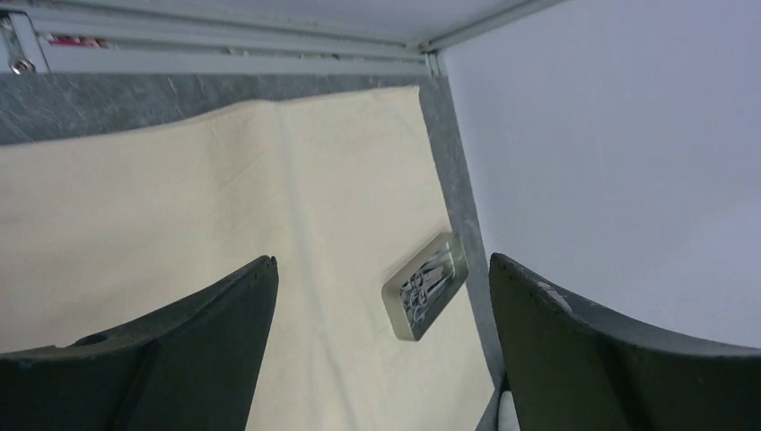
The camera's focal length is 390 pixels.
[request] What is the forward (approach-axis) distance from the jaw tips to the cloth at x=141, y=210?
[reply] 117mm in the pointing direction.
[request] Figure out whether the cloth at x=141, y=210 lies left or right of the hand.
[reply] From what I can see, left.
